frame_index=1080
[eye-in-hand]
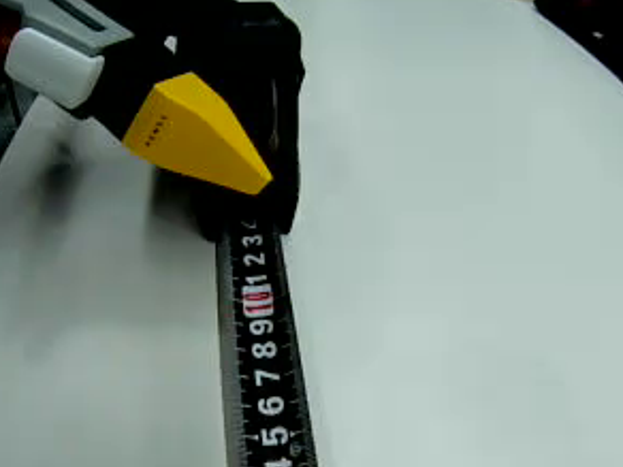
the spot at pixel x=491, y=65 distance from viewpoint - 33.0 cm
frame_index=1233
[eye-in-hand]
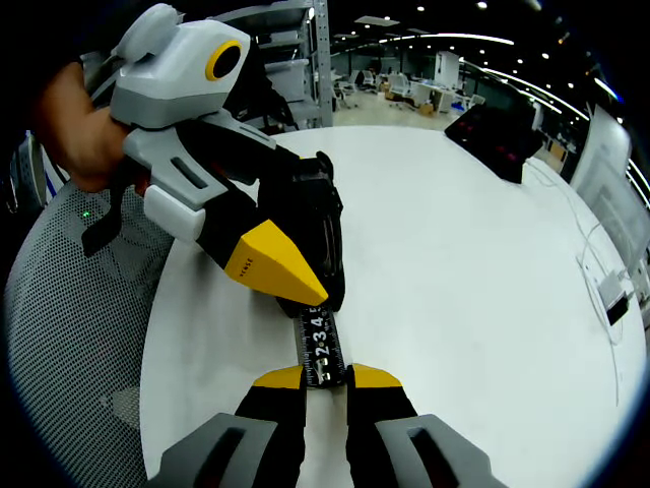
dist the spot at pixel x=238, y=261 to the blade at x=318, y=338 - 6.4 cm
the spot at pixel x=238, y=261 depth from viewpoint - 9.9 cm
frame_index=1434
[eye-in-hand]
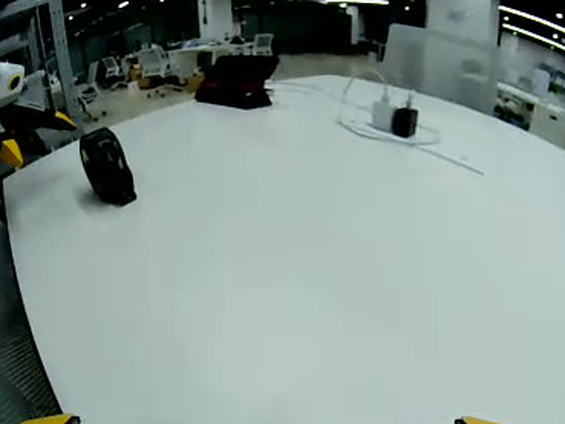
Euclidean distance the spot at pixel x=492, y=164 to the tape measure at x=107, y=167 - 55.7 cm
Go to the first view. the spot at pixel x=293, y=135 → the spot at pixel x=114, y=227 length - 8.9 cm
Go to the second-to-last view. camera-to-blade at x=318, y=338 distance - 12.2 cm
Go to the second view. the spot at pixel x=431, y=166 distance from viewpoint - 29.8 cm
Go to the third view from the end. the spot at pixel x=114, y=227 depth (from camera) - 19.2 cm
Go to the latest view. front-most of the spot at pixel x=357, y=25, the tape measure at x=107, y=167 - the tape measure at x=107, y=167
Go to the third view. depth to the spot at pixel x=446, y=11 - 334.5 cm
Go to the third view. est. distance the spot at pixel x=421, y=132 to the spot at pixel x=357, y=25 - 538.2 cm
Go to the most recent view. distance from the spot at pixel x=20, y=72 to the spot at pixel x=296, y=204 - 46.7 cm
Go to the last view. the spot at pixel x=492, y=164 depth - 44.6 cm
